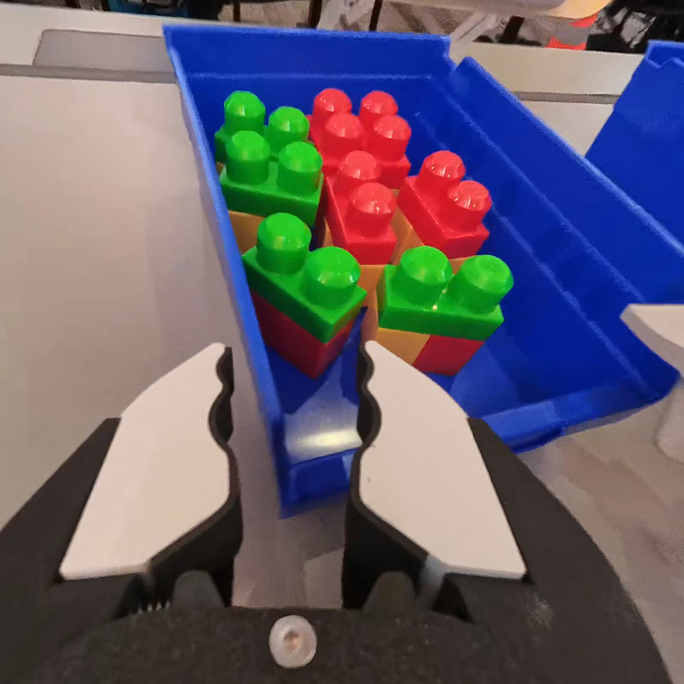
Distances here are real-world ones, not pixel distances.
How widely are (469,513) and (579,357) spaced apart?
21.1 cm

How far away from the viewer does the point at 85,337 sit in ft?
0.718

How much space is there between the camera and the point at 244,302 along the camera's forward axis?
146 millimetres

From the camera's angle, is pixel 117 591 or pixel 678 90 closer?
pixel 117 591

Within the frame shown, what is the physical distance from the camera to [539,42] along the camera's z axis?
120.61 inches

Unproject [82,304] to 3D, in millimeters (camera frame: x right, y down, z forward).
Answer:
(-169, -24, 233)

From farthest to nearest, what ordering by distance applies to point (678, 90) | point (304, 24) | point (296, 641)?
point (304, 24), point (678, 90), point (296, 641)

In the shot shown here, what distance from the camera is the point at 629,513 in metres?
0.231

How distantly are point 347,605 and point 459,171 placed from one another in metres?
0.255

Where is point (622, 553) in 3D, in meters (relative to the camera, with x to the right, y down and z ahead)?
(0.148, 0.115, 0.216)

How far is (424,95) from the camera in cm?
33.9

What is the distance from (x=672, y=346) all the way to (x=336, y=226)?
0.555 feet

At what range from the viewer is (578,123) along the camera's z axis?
54.7 cm

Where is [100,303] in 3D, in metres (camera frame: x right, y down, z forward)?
(-0.158, -0.024, 0.236)

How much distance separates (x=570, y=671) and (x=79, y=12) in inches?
28.11

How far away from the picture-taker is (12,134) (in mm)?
316

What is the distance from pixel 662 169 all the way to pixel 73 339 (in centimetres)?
51.2

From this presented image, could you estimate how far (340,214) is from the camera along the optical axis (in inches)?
9.39

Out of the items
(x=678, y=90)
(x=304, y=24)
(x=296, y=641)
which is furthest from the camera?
(x=304, y=24)

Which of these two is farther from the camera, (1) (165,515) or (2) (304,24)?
(2) (304,24)

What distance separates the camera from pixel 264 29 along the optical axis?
0.272m

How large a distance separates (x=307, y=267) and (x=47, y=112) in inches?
13.77

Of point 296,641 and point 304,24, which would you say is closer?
point 296,641
